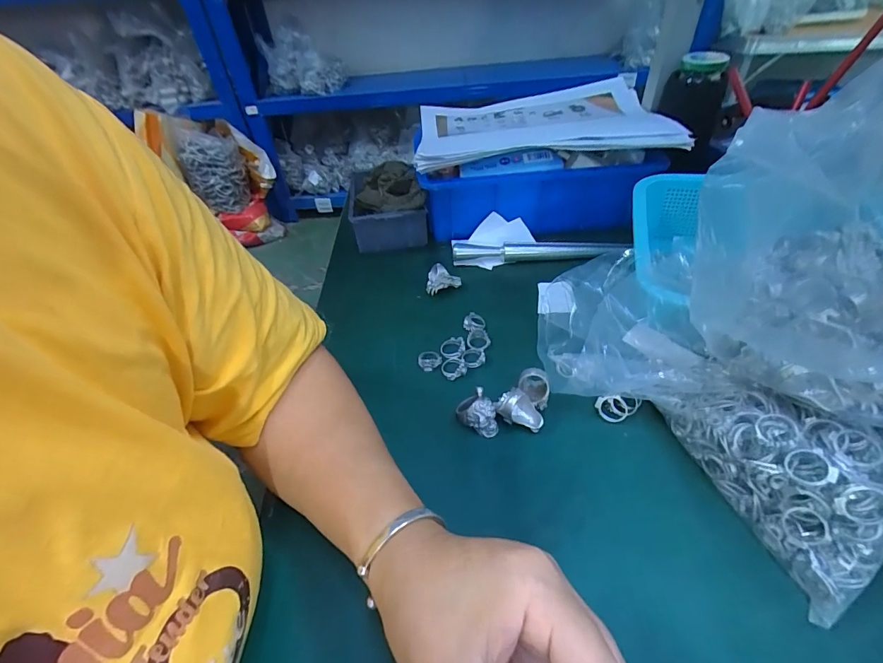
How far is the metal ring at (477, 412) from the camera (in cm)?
31.9
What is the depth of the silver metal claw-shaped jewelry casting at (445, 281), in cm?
44.5
